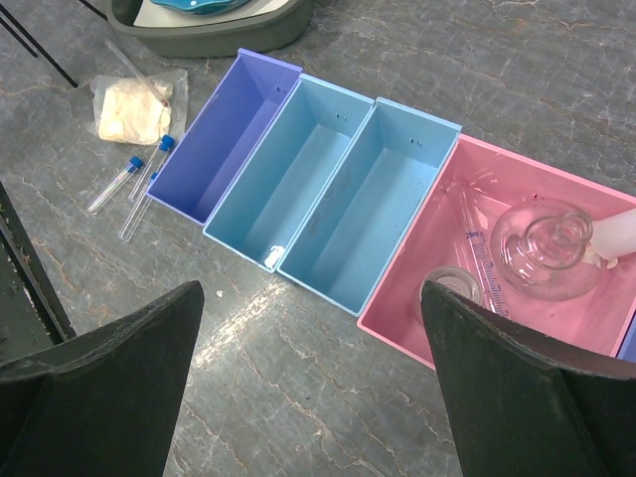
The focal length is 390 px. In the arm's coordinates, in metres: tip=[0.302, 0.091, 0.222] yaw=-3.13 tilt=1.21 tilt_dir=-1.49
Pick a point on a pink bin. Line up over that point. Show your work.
Pink bin: at (592, 322)
Where the gripper would land: (359, 339)
Error right in the picture ≈ 0.177 m
Error up in the picture ≈ 0.005 m
Picture right, in the arm's axes = (cos(yaw), sin(yaw)) = (cos(-3.13), sin(-3.13)) = (-1.000, -0.012)
Picture up, in the arm's axes = (-sin(yaw), cos(yaw)) = (0.012, -1.000)
Move = error right × picture right + error up × picture up = 0.177 × (-1.000, -0.012) + 0.005 × (0.012, -1.000) = (-0.177, -0.007) m
New position = tip + move = (0.302, 0.091) + (-0.177, -0.007) = (0.125, 0.084) m
Distance to move = √((-0.177)² + (-0.007)²) = 0.177 m
Already lined up (within 0.02 m)? 0.177 ≥ 0.02, so no
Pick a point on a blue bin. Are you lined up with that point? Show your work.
Blue bin: at (339, 255)
Where the gripper would land: (359, 339)
Error right in the picture ≈ -0.015 m
Error up in the picture ≈ 0.076 m
Picture right, in the arm's axes = (cos(yaw), sin(yaw)) = (cos(-3.13), sin(-3.13)) = (-1.000, -0.012)
Picture up, in the arm's axes = (-sin(yaw), cos(yaw)) = (0.012, -1.000)
Move = error right × picture right + error up × picture up = -0.015 × (-1.000, -0.012) + 0.076 × (0.012, -1.000) = (0.016, -0.076) m
New position = tip + move = (0.302, 0.091) + (0.016, -0.076) = (0.318, 0.015) m
Distance to move = √(0.016² + (-0.076)²) = 0.078 m
Lined up (within 0.02 m)? 0.078 ≥ 0.02, so no
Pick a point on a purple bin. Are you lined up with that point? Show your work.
Purple bin: at (217, 144)
Where the gripper would land: (359, 339)
Error right in the picture ≈ -0.135 m
Error up in the picture ≈ 0.197 m
Picture right, in the arm's axes = (cos(yaw), sin(yaw)) = (cos(-3.13), sin(-3.13)) = (-1.000, -0.012)
Picture up, in the arm's axes = (-sin(yaw), cos(yaw)) = (0.012, -1.000)
Move = error right × picture right + error up × picture up = -0.135 × (-1.000, -0.012) + 0.197 × (0.012, -1.000) = (0.137, -0.195) m
New position = tip + move = (0.302, 0.091) + (0.137, -0.195) = (0.439, -0.104) m
Distance to move = √(0.137² + (-0.195)²) = 0.238 m
Lined up (within 0.02 m)? 0.238 ≥ 0.02, so no
